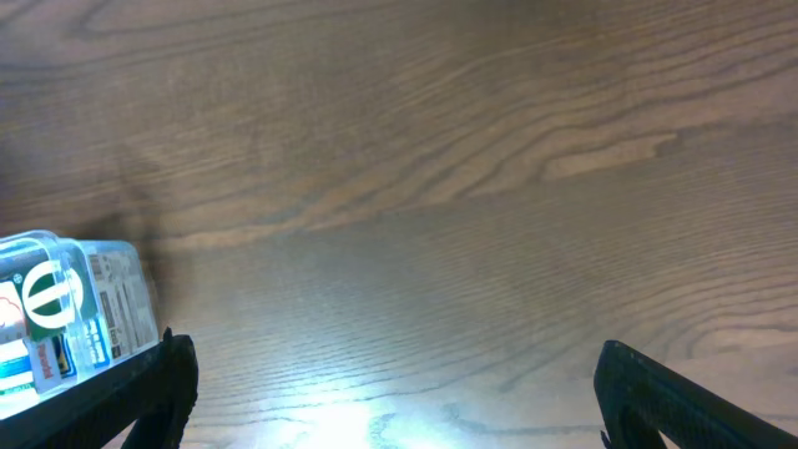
### Check whether the container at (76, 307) sits less than 230mm away from the jaw tips. Reply YES or NO.
NO.

